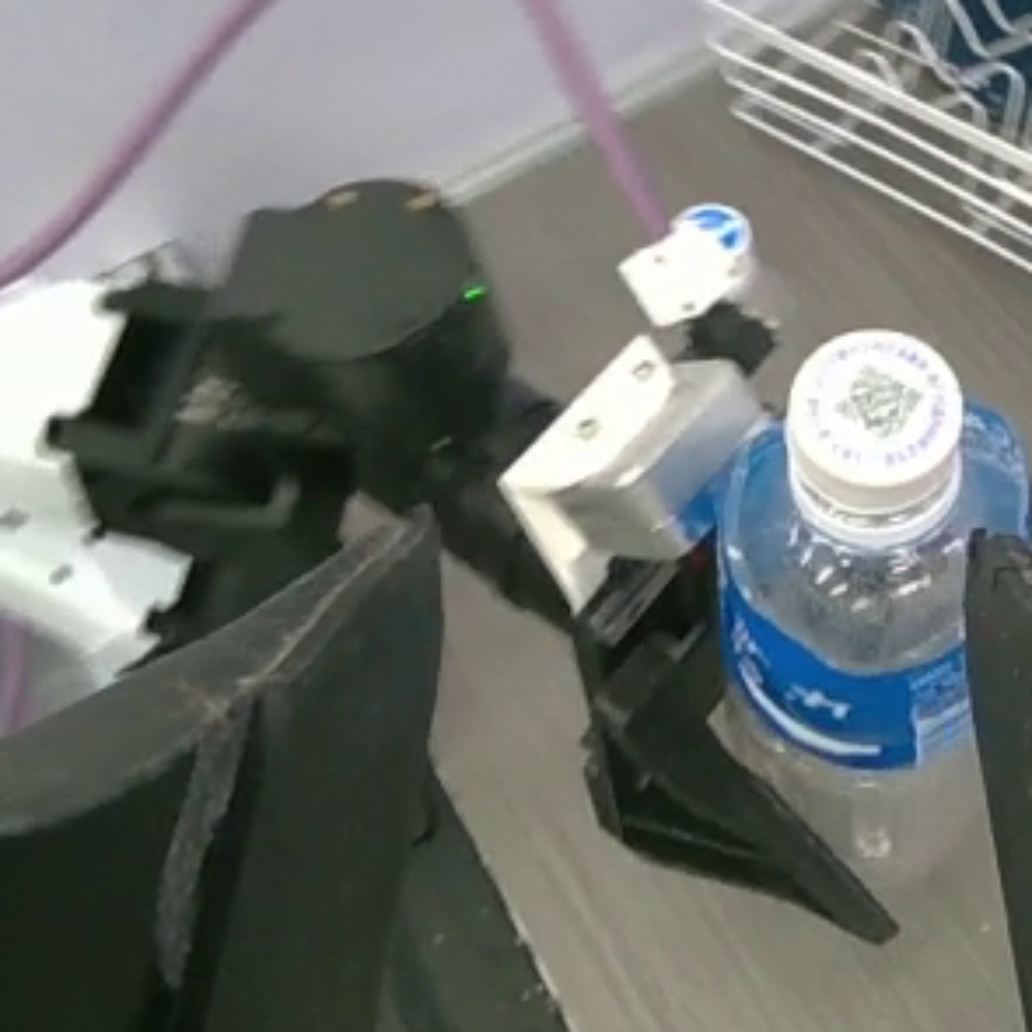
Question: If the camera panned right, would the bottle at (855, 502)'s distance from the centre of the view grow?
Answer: No

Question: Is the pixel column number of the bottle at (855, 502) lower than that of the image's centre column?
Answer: No

